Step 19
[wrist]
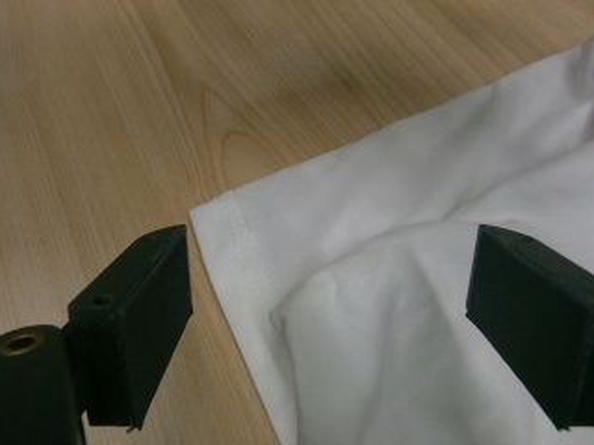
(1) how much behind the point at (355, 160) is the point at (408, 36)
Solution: About 2.6 centimeters.
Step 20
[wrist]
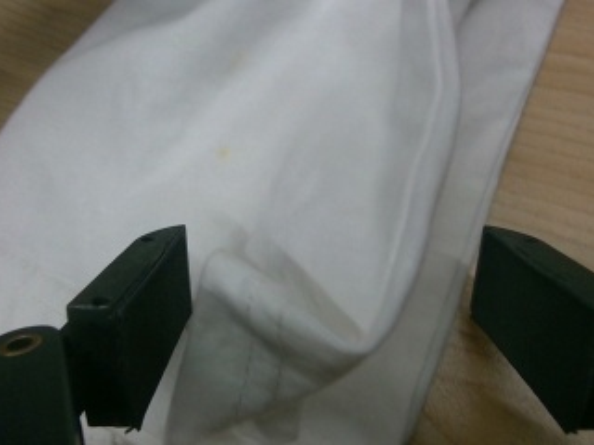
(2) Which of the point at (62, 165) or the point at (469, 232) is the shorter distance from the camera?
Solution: Looks like the point at (469, 232).
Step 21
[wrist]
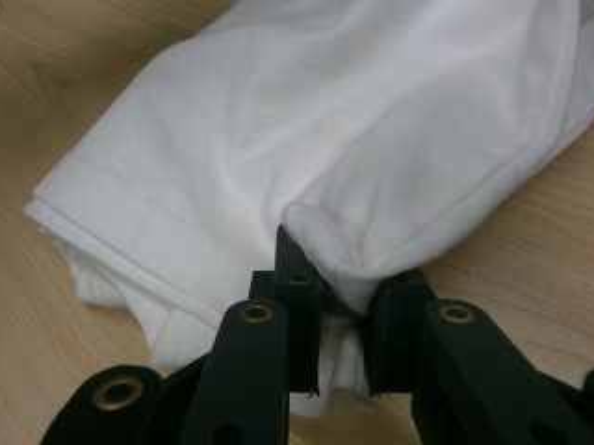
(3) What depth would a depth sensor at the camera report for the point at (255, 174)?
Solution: It's 12.1 centimeters away.
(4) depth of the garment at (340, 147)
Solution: Estimated at 11.4 centimeters.
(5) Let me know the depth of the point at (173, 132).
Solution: About 14.1 centimeters from the camera.
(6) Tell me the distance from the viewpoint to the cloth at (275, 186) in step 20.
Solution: The camera is 11.8 centimeters from the cloth at (275, 186) in step 20.
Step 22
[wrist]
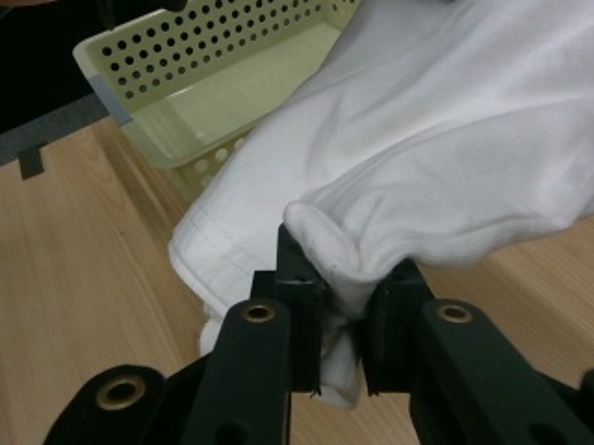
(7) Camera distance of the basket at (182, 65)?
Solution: Approximately 41.7 centimeters.
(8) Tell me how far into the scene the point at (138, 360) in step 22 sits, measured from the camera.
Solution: Maybe 26.1 centimeters.
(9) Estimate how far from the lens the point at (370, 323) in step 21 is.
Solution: Its depth is about 8.2 centimeters.
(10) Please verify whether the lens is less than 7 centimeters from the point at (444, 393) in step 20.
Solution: no
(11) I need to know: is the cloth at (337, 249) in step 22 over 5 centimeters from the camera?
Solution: yes
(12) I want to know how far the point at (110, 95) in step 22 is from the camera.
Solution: 30.2 centimeters or so.
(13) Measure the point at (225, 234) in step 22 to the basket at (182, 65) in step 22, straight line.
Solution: Roughly 35.8 centimeters.
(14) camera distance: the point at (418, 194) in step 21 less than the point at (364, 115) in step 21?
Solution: yes
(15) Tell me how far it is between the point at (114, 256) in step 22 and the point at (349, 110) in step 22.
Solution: Looks like 25.9 centimeters.
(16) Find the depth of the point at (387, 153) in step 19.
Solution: Maybe 16.7 centimeters.
